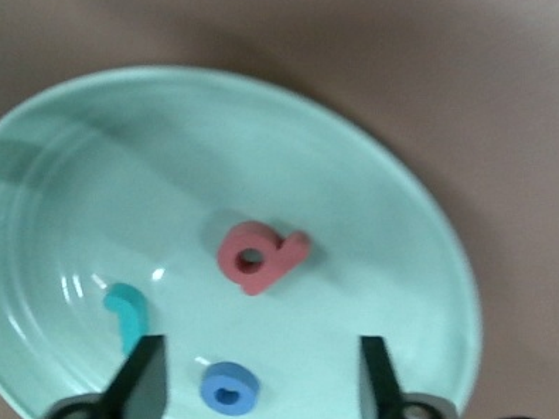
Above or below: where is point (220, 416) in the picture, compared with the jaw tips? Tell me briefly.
Point (220, 416) appears below the jaw tips in the picture.
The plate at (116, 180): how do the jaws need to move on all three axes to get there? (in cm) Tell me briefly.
Should be 5.6 cm left, 4.9 cm up and 4.3 cm forward.
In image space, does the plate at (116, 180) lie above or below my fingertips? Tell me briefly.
In the image, the plate at (116, 180) is above the fingertips.
